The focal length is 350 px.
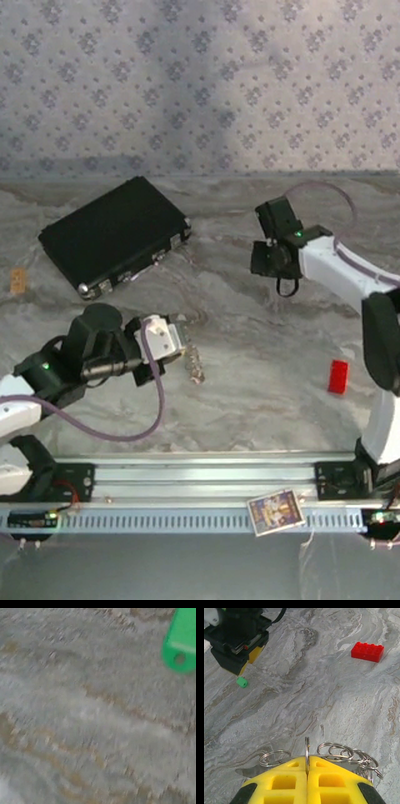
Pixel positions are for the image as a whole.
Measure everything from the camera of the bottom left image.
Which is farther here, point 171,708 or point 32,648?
point 32,648

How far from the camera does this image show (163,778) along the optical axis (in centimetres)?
16.6

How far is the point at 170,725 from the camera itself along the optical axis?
0.166 metres

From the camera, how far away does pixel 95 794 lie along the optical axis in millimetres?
175

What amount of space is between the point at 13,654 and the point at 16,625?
0.015 meters

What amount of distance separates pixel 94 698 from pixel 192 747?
0.176 ft

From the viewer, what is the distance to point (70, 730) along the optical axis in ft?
0.590

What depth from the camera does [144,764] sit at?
16.9cm

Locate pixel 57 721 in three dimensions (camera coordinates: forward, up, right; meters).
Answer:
(0.182, -0.008, -0.020)

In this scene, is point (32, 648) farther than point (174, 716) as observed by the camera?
Yes

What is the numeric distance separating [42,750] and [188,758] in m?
0.073

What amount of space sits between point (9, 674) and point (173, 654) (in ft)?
0.281

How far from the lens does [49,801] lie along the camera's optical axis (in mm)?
182

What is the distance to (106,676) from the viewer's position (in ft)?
0.575

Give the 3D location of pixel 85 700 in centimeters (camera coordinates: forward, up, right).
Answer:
(17.8, 0.3, -0.6)

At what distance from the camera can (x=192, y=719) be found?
16.3 centimetres

